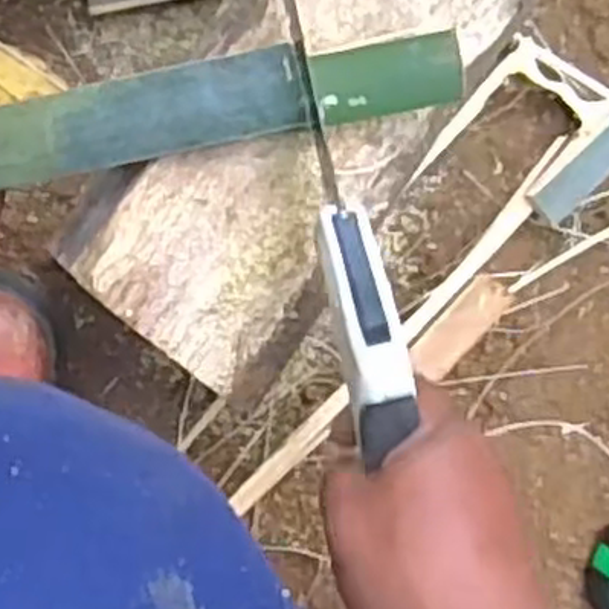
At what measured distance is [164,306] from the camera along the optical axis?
45.9 cm

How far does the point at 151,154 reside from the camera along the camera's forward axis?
445 millimetres

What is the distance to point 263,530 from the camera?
622 mm

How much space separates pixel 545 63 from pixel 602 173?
0.075 m

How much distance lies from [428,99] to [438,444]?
0.495ft

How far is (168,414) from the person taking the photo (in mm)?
599

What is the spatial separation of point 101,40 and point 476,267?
0.260 metres

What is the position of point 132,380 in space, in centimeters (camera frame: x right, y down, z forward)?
(-10.1, 4.3, 59.5)

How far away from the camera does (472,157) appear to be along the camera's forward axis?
2.031 feet

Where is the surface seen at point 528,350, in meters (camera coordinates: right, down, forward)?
(0.133, 0.025, 0.628)

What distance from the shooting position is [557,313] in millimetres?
629

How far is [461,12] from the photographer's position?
474 millimetres

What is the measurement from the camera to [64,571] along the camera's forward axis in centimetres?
16.8

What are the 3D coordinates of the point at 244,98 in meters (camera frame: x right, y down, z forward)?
(-0.026, -0.091, 0.437)

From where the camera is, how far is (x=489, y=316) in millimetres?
613

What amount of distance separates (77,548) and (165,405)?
1.407 feet
